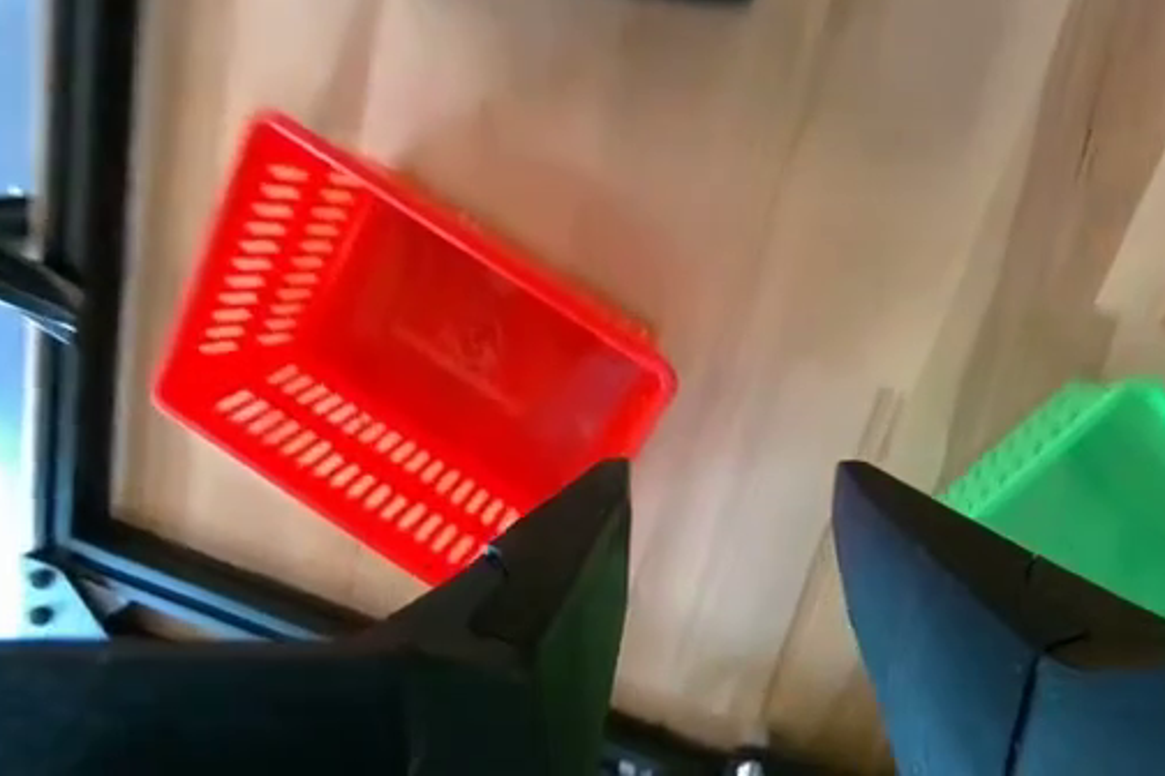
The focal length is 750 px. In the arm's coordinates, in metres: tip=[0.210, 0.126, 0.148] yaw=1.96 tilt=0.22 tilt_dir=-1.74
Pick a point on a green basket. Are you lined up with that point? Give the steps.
Green basket: at (1112, 486)
Where the gripper would land: (796, 314)
Error right in the picture ≈ 0.113 m
Error up in the picture ≈ -0.058 m
Picture right, in the arm's axes = (cos(yaw), sin(yaw)) = (cos(1.96), sin(1.96)) = (-0.379, 0.925)
Picture up, in the arm's axes = (-sin(yaw), cos(yaw)) = (-0.925, -0.379)
Move = error right · picture right + error up · picture up = 0.113 · (-0.379, 0.925) + (-0.058) · (-0.925, -0.379) = (0.011, 0.127) m
Target = tip + move = (0.210, 0.126) + (0.011, 0.127) = (0.221, 0.253) m
Distance to move = √(0.011² + 0.127²) = 0.127 m
Lined up (within 0.02 m)? 0.127 ≥ 0.02, so no
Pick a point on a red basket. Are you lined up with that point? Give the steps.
Red basket: at (412, 379)
Where the gripper would land: (796, 314)
Error right in the picture ≈ -0.152 m
Error up in the picture ≈ -0.030 m
Picture right, in the arm's axes = (cos(yaw), sin(yaw)) = (cos(1.96), sin(1.96)) = (-0.379, 0.925)
Picture up, in the arm's axes = (-sin(yaw), cos(yaw)) = (-0.925, -0.379)
Move = error right · picture right + error up · picture up = -0.152 · (-0.379, 0.925) + (-0.030) · (-0.925, -0.379) = (0.085, -0.129) m
Target = tip + move = (0.210, 0.126) + (0.085, -0.129) = (0.295, -0.003) m
Distance to move = √(0.085² + (-0.129)²) = 0.154 m
Lined up (within 0.02 m)? 0.154 ≥ 0.02, so no
